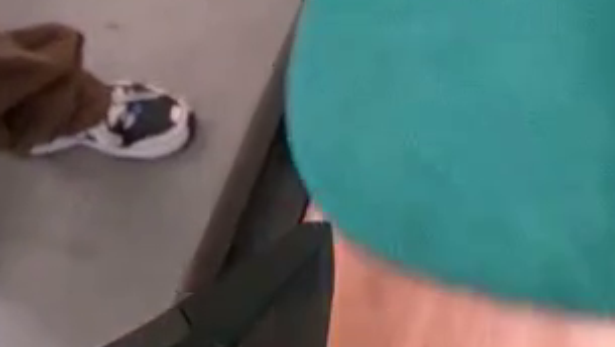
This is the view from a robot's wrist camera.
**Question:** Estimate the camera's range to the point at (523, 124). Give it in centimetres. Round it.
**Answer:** 16 centimetres

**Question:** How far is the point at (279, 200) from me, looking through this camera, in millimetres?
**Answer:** 164 millimetres

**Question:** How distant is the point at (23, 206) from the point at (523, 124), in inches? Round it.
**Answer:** 41 inches

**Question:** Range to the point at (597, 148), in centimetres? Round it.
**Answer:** 16 centimetres

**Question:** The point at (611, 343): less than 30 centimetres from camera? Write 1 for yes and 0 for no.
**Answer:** 1

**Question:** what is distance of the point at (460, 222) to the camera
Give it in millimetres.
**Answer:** 155 millimetres

